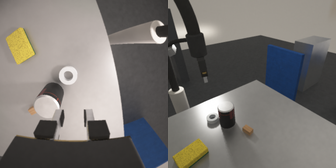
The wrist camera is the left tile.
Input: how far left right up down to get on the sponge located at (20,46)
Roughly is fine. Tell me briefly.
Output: Just 18 centimetres left and 11 centimetres up.
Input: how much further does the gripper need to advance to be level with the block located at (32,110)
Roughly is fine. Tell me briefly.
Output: 20 centimetres ahead.
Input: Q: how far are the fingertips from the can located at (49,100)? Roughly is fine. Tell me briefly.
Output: About 13 centimetres straight-line.
